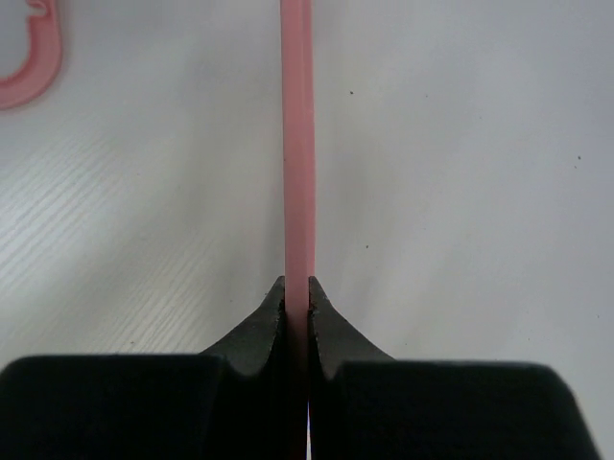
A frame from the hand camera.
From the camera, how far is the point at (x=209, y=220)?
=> About 23.6 cm.
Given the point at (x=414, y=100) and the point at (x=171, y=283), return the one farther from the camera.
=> The point at (x=414, y=100).
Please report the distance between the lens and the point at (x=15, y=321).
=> About 20.5 cm.
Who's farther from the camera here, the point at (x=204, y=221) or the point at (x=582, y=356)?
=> The point at (x=582, y=356).
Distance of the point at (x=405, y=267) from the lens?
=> About 26.0 cm.
